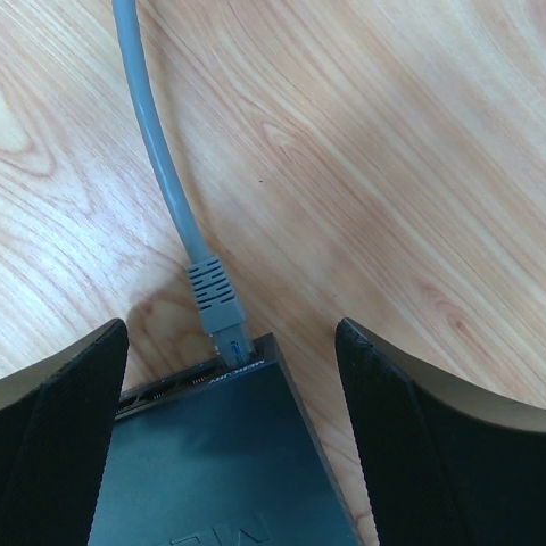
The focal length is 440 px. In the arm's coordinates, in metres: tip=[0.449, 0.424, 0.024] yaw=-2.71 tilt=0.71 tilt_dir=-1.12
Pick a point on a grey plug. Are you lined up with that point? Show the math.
Grey plug: at (221, 314)
Going straight down, the gripper lands at: (231, 331)
Offset right in the picture ~ -0.003 m
Offset up in the picture ~ 0.010 m
Picture right, in the arm's axes = (cos(yaw), sin(yaw)) = (cos(-2.71), sin(-2.71)) = (-0.908, -0.418)
Picture up, in the arm's axes = (-sin(yaw), cos(yaw)) = (0.418, -0.908)
Move = offset right * picture right + offset up * picture up = -0.003 * (-0.908, -0.418) + 0.010 * (0.418, -0.908) = (0.007, -0.008) m
Goal = tip + move = (0.449, 0.424) + (0.007, -0.008) = (0.456, 0.416) m
Length of the move = sqrt(0.007**2 + (-0.008)**2) = 0.011 m
Lined up (within 0.02 m)? 0.011 < 0.02, so yes
